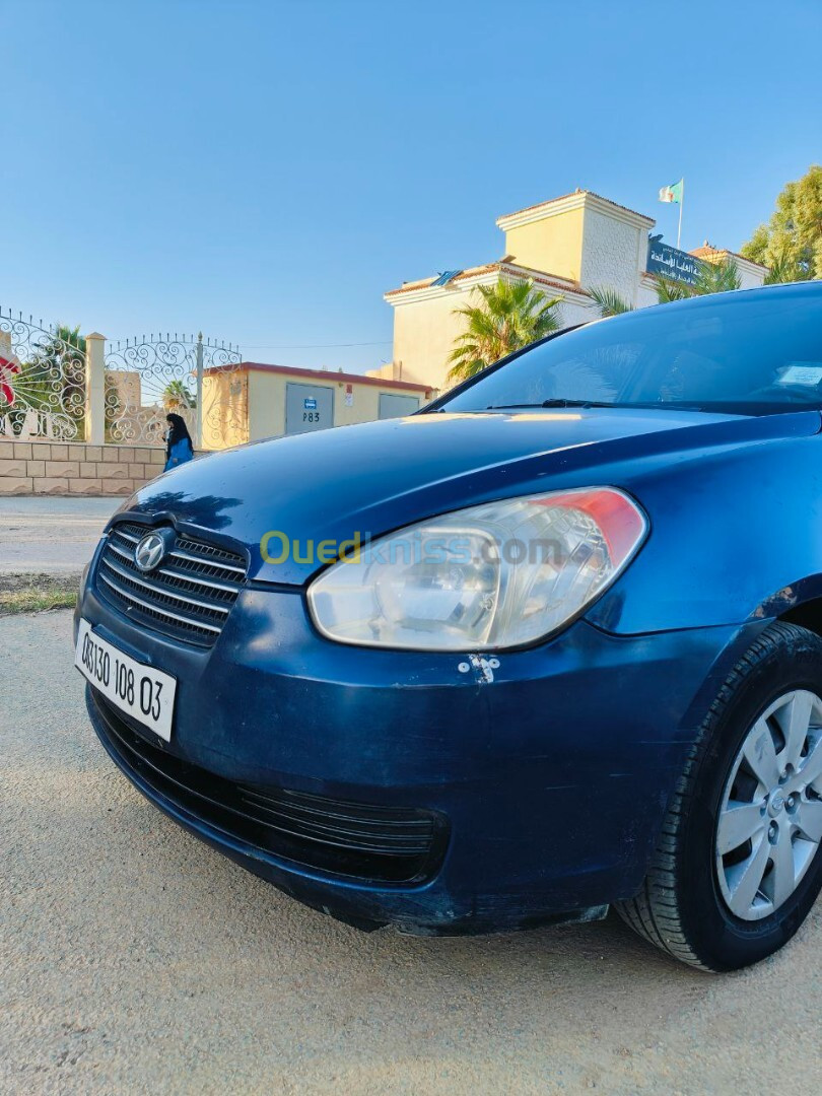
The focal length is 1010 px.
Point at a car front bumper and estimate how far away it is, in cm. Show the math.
Pixel: (439, 754)
Endpoints: (94, 722), (675, 776)
Size in the image = sqrt((675 - 94)^2 + (776 - 722)^2) = 584 px
Physical size ≈ 95.9 cm
Distance from the camera = focal length * physical size / size in the image = 1010 * 95.9 / 584 = 165.9 cm
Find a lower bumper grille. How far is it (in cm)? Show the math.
Pixel: (285, 814)
Endpoints: (97, 729), (436, 867)
Size in the image = sqrt((436 - 97)^2 + (867 - 729)^2) = 366 px
Physical size ≈ 63.4 cm
Distance from the camera = focal length * physical size / size in the image = 1010 * 63.4 / 366 = 175.0 cm
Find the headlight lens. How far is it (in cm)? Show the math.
Pixel: (482, 572)
Endpoints: (315, 618), (646, 526)
Size in the image = sqrt((646 - 315)^2 + (618 - 526)^2) = 344 px
Physical size ≈ 57.7 cm
Distance from the camera = focal length * physical size / size in the image = 1010 * 57.7 / 344 = 169.4 cm
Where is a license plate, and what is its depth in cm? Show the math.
Pixel: (126, 681)
Endpoints: (77, 638), (169, 721)
Size in the image = sqrt((169 - 77)^2 + (721 - 638)^2) = 124 px
Physical size ≈ 24.4 cm
Distance from the camera = focal length * physical size / size in the image = 1010 * 24.4 / 124 = 198.7 cm
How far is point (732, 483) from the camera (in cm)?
182.4
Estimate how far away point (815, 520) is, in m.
1.91
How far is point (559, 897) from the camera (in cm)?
170.2
